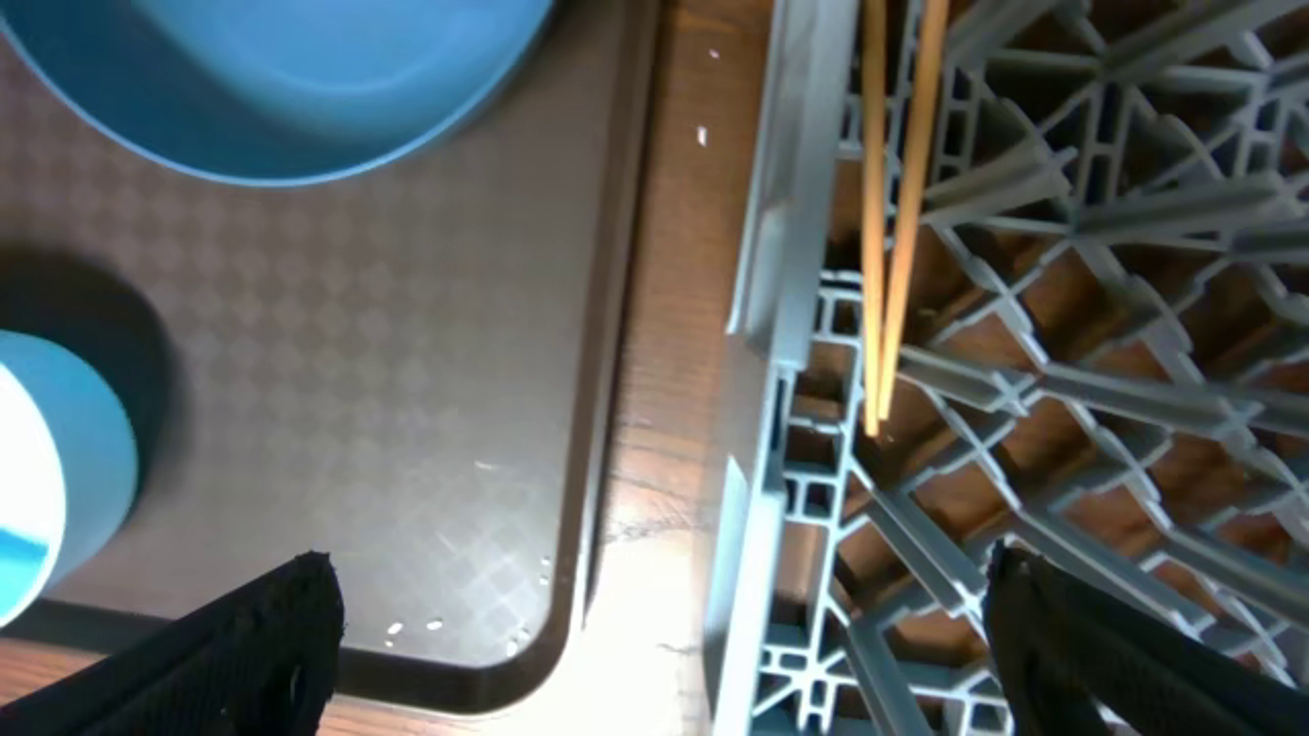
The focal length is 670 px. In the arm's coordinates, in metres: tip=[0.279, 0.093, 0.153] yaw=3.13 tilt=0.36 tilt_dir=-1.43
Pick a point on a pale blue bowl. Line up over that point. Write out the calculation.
Pale blue bowl: pixel (271, 93)
Where the gripper would land: (673, 423)
Gap right in the image ≈ -0.153 m
Gap up in the image ≈ 0.125 m
Image right, in the arm's axes = (cos(yaw), sin(yaw)) = (cos(3.13), sin(3.13)) = (-1.000, 0.012)
Image up, in the arm's axes = (-sin(yaw), cos(yaw)) = (-0.012, -1.000)
Move = gap right × image right + gap up × image up = -0.153 × (-1.000, 0.012) + 0.125 × (-0.012, -1.000) = (0.151, -0.127) m
Goal = tip + move = (0.279, 0.093) + (0.151, -0.127) = (0.430, -0.034) m
Length of the move = √(0.151² + (-0.127)²) = 0.197 m
Lined up to begin with (within 0.02 m)? 0.197 ≥ 0.02, so no
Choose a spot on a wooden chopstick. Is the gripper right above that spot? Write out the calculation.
Wooden chopstick: pixel (915, 176)
Where the gripper would land: (673, 423)
Gap right in the image ≈ 0.079 m
Gap up in the image ≈ 0.088 m
Image right, in the arm's axes = (cos(yaw), sin(yaw)) = (cos(3.13), sin(3.13)) = (-1.000, 0.012)
Image up, in the arm's axes = (-sin(yaw), cos(yaw)) = (-0.012, -1.000)
Move = gap right × image right + gap up × image up = 0.079 × (-1.000, 0.012) + 0.088 × (-0.012, -1.000) = (-0.080, -0.087) m
Goal = tip + move = (0.279, 0.093) + (-0.080, -0.087) = (0.199, 0.006) m
Length of the move = √((-0.080)² + (-0.087)²) = 0.118 m
Lined up (within 0.02 m)? 0.118 ≥ 0.02, so no
